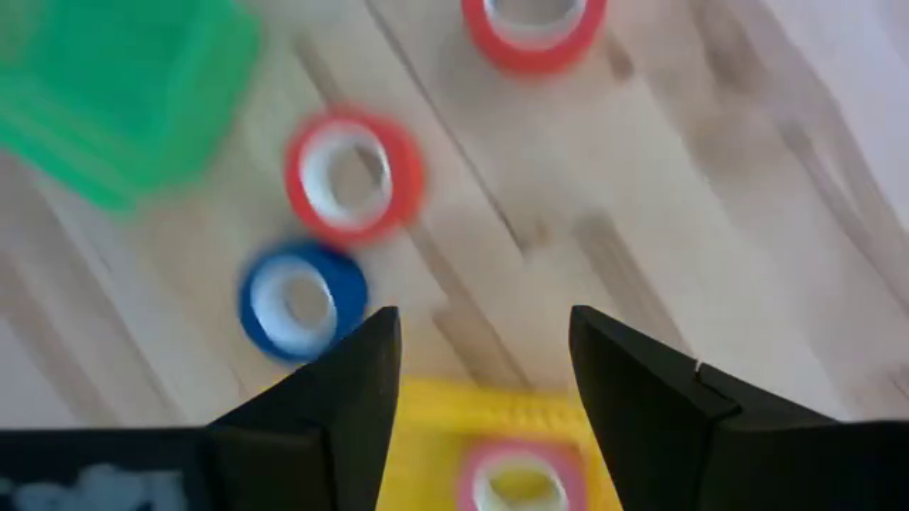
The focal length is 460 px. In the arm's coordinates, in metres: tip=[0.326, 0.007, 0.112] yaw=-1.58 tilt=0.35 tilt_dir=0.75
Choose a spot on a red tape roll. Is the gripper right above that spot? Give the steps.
Red tape roll: at (338, 129)
Going straight down, the gripper lands at: (534, 269)
Error right in the image ≈ -0.088 m
Error up in the image ≈ 0.064 m
Image right, in the arm's axes = (cos(yaw), sin(yaw)) = (cos(-1.58), sin(-1.58)) = (-0.009, -1.000)
Image up, in the arm's axes = (-sin(yaw), cos(yaw)) = (1.000, -0.009)
Move = error right × image right + error up × image up = -0.088 × (-0.009, -1.000) + 0.064 × (1.000, -0.009) = (0.065, 0.087) m
Goal = tip + move = (0.326, 0.007) + (0.065, 0.087) = (0.391, 0.094) m
Length of the move = √(0.065² + 0.087²) = 0.109 m
Lined up (within 0.02 m)? 0.109 ≥ 0.02, so no
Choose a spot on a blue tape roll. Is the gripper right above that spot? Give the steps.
Blue tape roll: at (294, 341)
Going straight down, the gripper lands at: (534, 269)
Error right in the image ≈ -0.114 m
Error up in the image ≈ -0.037 m
Image right, in the arm's axes = (cos(yaw), sin(yaw)) = (cos(-1.58), sin(-1.58)) = (-0.009, -1.000)
Image up, in the arm's axes = (-sin(yaw), cos(yaw)) = (1.000, -0.009)
Move = error right × image right + error up × image up = -0.114 × (-0.009, -1.000) + (-0.037) × (1.000, -0.009) = (-0.036, 0.114) m
Goal = tip + move = (0.326, 0.007) + (-0.036, 0.114) = (0.290, 0.121) m
Length of the move = √((-0.036)² + 0.114²) = 0.120 m
Lined up (within 0.02 m)? 0.120 ≥ 0.02, so no
